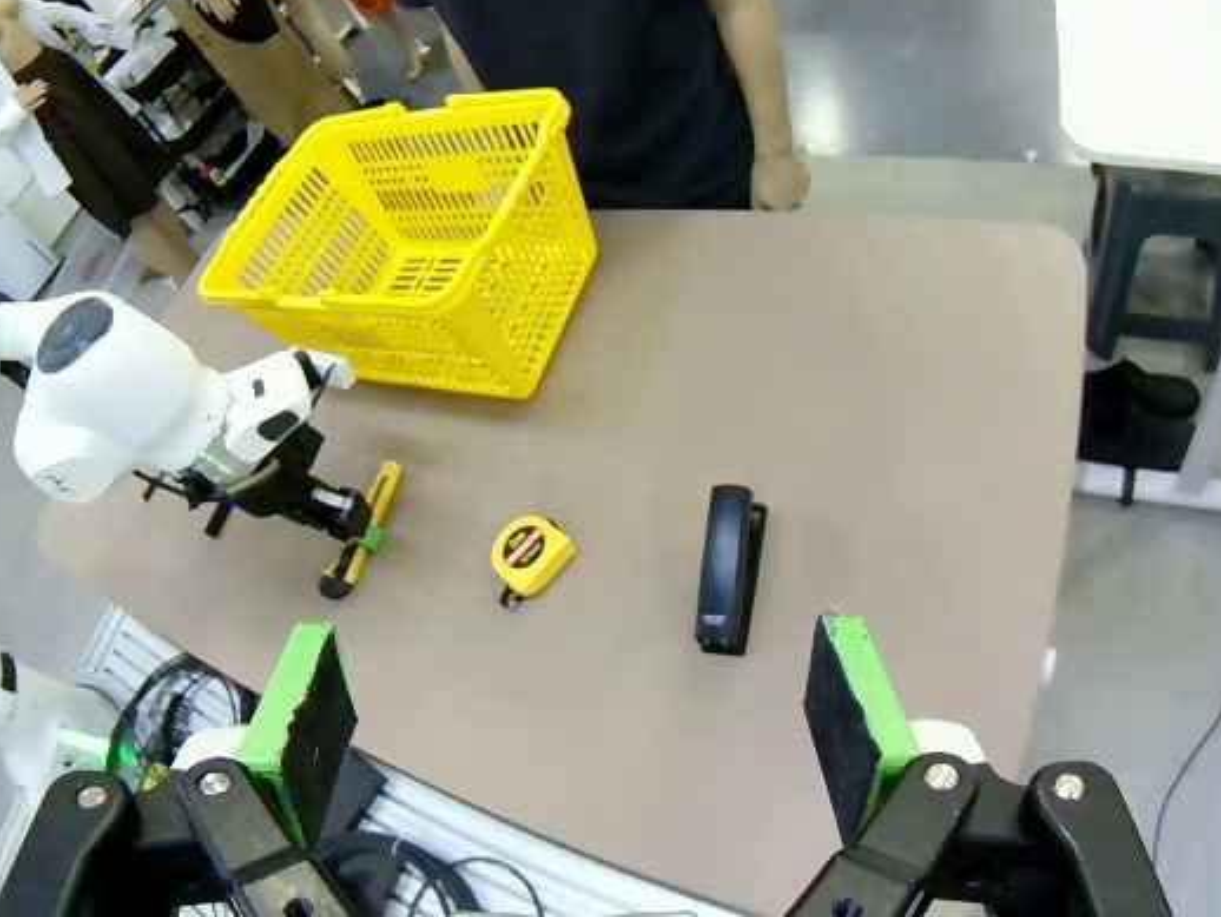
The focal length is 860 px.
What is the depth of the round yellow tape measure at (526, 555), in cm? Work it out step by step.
Actual size ≈ 5.9 cm
Opposite edges: (504, 578), (555, 527)
Size in the image = sqrt((555 - 504)^2 + (578 - 527)^2) = 72 px
Depth = focal length * actual size / size in the image = 860 * 5.9 / 72 = 70.5 cm
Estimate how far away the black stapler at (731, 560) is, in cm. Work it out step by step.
Actual size ≈ 11.8 cm
Opposite edges: (719, 651), (741, 485)
Size in the image = sqrt((741 - 719)^2 + (651 - 485)^2) = 167 px
Depth = focal length * actual size / size in the image = 860 * 11.8 / 167 = 60.8 cm
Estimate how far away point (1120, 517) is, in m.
1.318
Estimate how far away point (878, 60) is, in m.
2.288
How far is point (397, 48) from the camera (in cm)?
350.9
